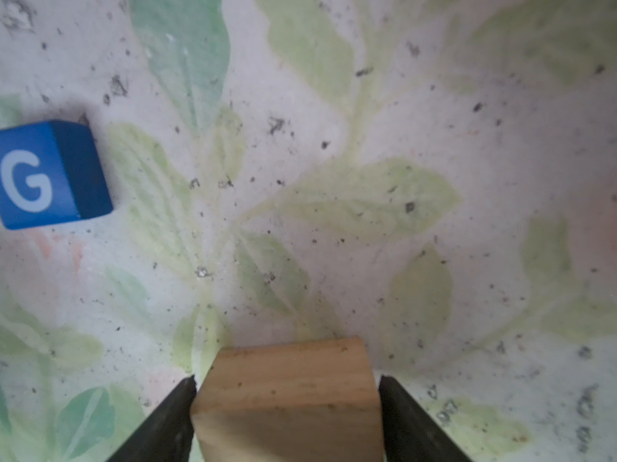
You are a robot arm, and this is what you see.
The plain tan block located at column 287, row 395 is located 0.015 metres from the end effector's fingertips.
